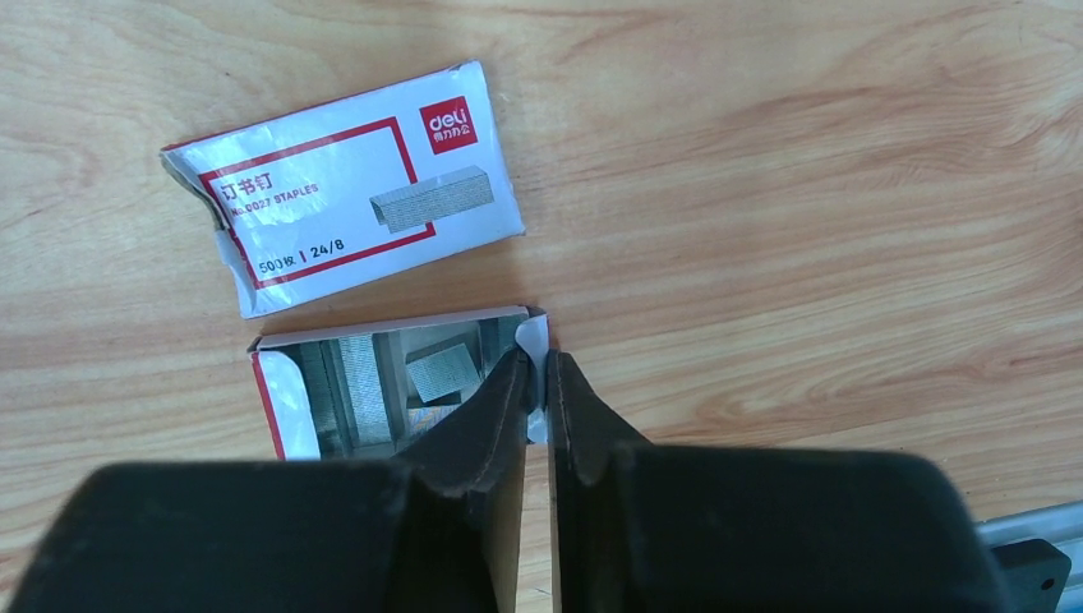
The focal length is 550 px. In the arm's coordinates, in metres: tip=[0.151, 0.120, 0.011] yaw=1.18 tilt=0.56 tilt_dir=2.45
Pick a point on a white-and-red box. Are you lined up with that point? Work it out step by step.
White-and-red box: pixel (355, 188)
Spot straight below the gripper: (512, 363)
Error right in the picture ~ -0.034 m
Error up in the picture ~ 0.052 m
Picture right, in the arm's axes = (cos(yaw), sin(yaw)) = (cos(1.18), sin(1.18)) = (0.381, 0.925)
Picture up, in the arm's axes = (-sin(yaw), cos(yaw)) = (-0.925, 0.381)
Move = error right * picture right + error up * picture up = -0.034 * (0.381, 0.925) + 0.052 * (-0.925, 0.381) = (-0.061, -0.012) m
Target = tip + move = (0.151, 0.120) + (-0.061, -0.012) = (0.090, 0.108) m
Distance to move = sqrt((-0.061)**2 + (-0.012)**2) = 0.062 m
Lined up (within 0.02 m)? 0.062 >= 0.02, so no
